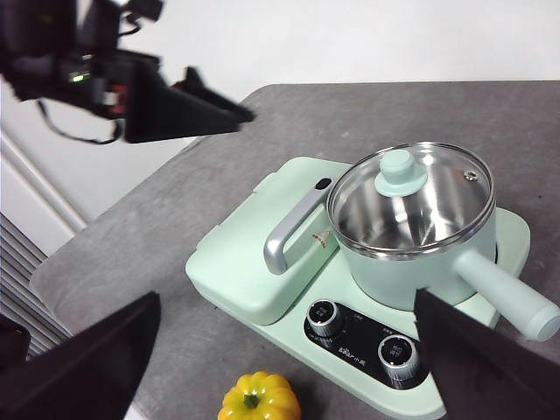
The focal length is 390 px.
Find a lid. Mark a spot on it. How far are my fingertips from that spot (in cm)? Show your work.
Where the fingertips would meet: pixel (290, 303), depth ≈ 12.3 cm
Lid: pixel (415, 199), depth ≈ 36.9 cm
Ahead = object depth - fingertip depth = 36.9 - 12.3 = 24.6 cm
Right of the fingertips ≈ 11.9 cm
Down from the fingertips ≈ -3.9 cm
Total distance = √(ahead² + right² + down²) = √(24.6² + 11.9² + (-3.9)²) = 27.6 cm
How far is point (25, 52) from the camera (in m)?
0.293
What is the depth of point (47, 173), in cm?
137.7
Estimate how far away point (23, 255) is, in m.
1.427
